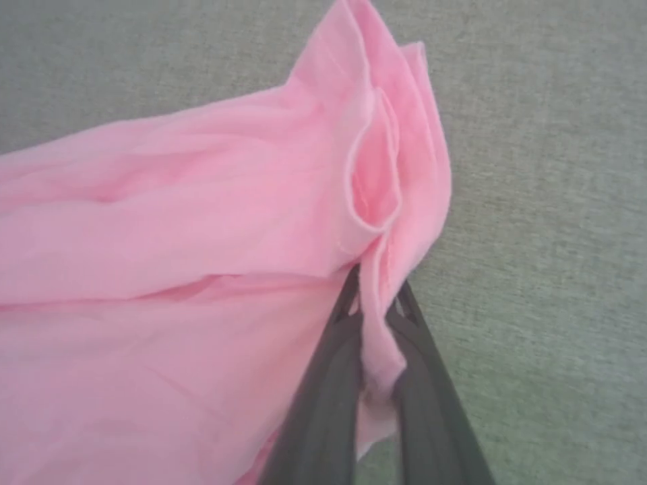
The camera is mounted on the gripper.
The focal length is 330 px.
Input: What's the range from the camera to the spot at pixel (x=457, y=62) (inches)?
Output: 4.7 in
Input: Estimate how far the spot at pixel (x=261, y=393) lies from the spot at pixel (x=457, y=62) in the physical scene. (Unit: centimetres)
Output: 13.3 cm
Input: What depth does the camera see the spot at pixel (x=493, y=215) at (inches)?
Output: 4.1 in
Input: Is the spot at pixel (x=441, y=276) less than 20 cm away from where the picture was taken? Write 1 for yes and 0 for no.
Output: 1
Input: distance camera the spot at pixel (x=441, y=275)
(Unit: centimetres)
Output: 10.6 cm
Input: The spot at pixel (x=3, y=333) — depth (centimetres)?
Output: 12.4 cm
